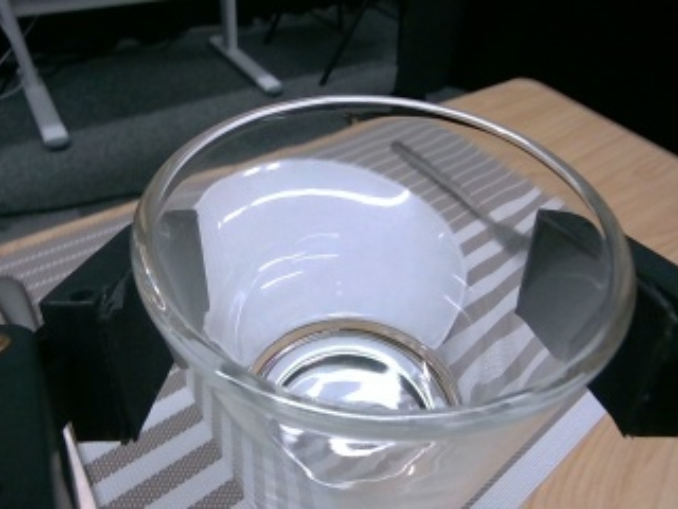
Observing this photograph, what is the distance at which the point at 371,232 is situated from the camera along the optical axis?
140 millimetres

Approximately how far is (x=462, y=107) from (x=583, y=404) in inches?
13.57

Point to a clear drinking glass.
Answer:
(312, 213)

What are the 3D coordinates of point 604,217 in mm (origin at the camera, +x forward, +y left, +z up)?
(86, -50, 7)

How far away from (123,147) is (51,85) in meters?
0.509

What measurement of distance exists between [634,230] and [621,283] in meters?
0.379

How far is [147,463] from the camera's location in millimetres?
224

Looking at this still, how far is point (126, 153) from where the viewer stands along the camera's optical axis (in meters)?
1.476

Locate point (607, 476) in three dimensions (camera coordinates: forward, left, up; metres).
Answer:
(0.245, -0.143, -0.119)

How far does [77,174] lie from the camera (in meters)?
1.380

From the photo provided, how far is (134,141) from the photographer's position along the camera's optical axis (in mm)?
1520

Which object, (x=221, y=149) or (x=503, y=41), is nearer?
(x=221, y=149)

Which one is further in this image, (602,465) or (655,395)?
(602,465)

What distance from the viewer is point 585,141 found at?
1.602 feet

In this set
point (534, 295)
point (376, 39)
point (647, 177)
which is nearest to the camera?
point (534, 295)

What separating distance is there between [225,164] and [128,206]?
27.4cm

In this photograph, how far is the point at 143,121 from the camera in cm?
160.0

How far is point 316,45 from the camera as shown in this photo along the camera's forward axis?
2.091m
